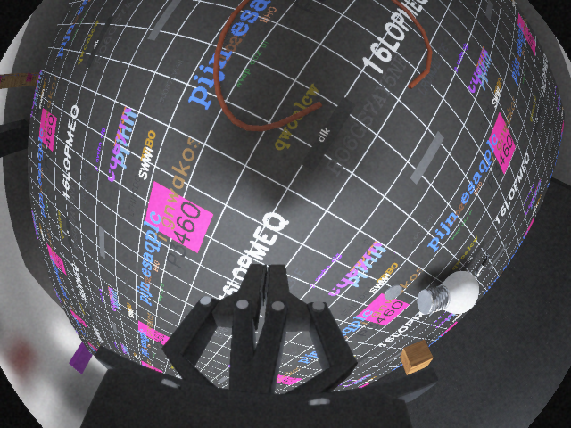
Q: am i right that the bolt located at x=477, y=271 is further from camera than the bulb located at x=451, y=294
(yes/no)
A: yes
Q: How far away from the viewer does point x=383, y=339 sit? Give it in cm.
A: approx. 20.9 centimeters
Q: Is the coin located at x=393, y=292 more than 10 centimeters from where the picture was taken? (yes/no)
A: yes
